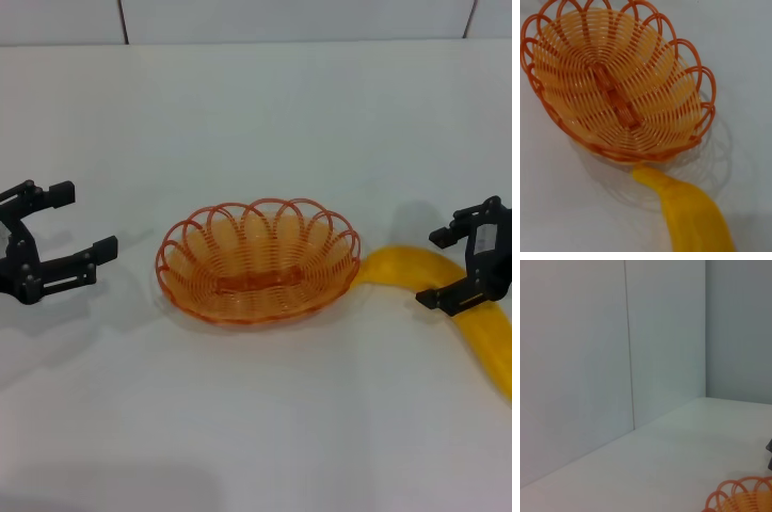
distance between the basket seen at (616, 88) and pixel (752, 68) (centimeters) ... 13
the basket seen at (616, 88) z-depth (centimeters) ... 27
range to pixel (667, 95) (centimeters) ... 26
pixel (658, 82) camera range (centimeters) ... 27
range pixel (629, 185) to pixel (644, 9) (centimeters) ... 20
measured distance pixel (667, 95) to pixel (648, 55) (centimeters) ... 4
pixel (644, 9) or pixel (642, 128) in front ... pixel (642, 128)
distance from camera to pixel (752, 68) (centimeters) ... 30
